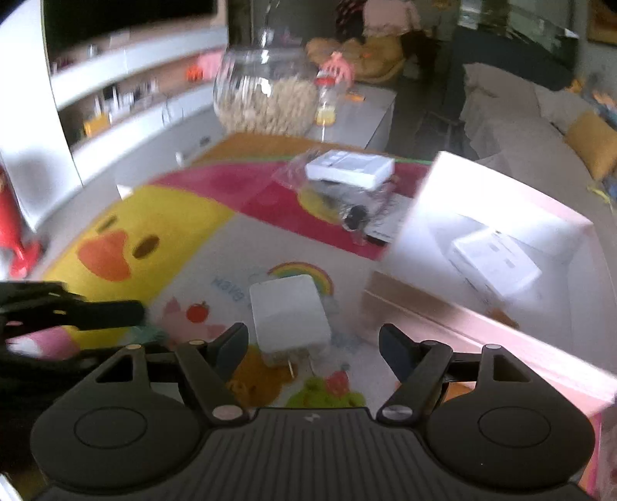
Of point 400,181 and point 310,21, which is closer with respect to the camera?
point 400,181

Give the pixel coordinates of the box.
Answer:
[481, 246]

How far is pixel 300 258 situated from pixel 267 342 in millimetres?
109

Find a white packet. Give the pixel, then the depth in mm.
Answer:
(497,265), 210 mm

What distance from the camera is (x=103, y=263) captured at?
0.230 m

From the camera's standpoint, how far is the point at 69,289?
0.207m

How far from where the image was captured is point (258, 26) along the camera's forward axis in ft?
7.865

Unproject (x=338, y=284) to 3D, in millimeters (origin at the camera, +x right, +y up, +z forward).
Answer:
(20, -18, 229)

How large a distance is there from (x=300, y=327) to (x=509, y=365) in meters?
0.107

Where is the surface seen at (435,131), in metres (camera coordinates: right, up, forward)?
(0.830, 0.879, 1.685)

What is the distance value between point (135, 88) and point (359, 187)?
7.648 feet

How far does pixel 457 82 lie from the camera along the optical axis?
5.059 ft

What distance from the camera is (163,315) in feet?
0.663

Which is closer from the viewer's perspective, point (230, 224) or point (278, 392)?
point (278, 392)

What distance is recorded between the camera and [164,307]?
20.7 centimetres

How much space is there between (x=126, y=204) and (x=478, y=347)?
38.2cm

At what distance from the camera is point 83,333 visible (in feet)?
0.589

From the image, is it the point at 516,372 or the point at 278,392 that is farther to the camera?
the point at 278,392

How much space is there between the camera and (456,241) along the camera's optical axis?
0.233 metres

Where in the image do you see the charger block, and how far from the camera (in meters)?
(289,312), 0.160 meters
